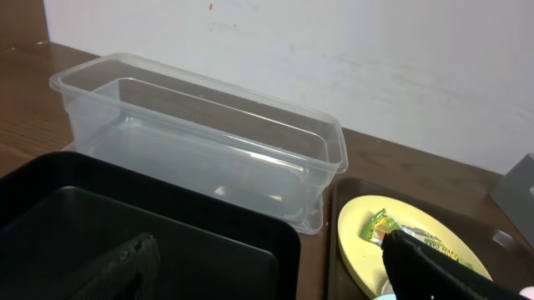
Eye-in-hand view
Operator: Need to know: does aligning with the yellow plate at (360, 251) require a leftward move of the jaws?
Robot: nope
Operator: What is the projected distance from the fingertips to the yellow plate at (360, 251) along the approach direction?
Robot: 162 millimeters
Operator: To point my fingers straight at the yellow plate at (360, 251), up or down in my image?
Robot: down
